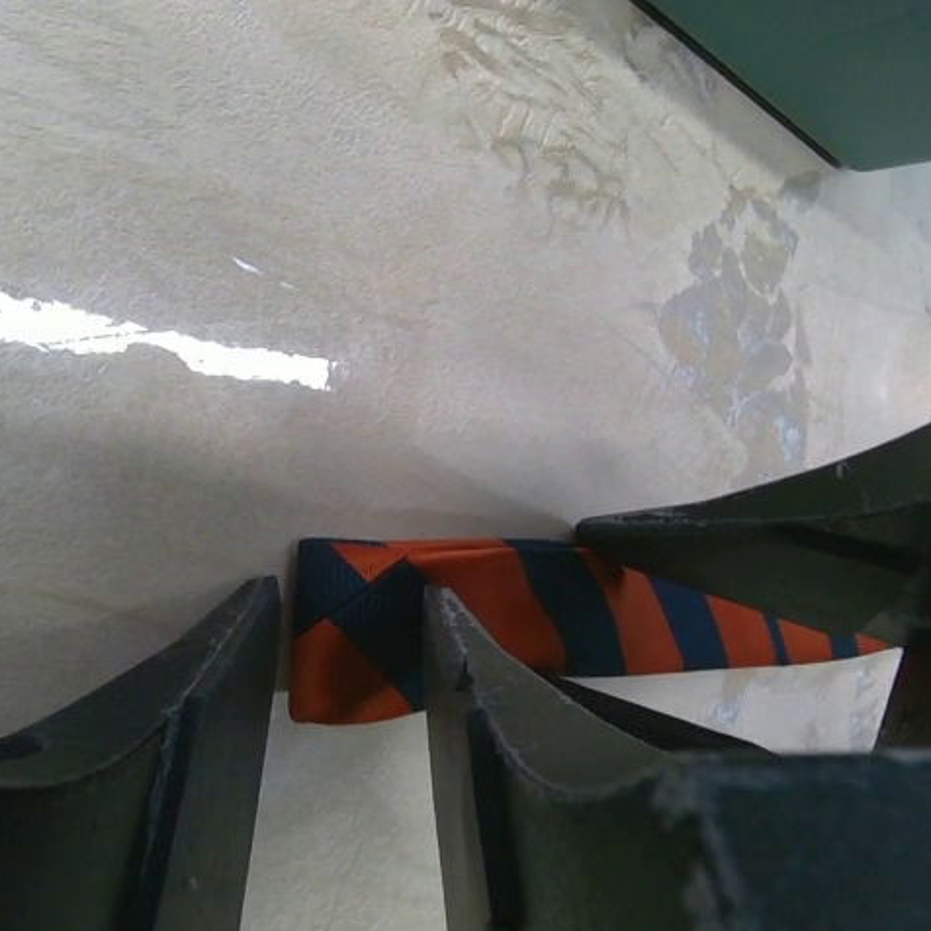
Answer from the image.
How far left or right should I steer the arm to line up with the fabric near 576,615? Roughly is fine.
2 in right
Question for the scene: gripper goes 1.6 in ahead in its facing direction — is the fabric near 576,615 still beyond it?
nope
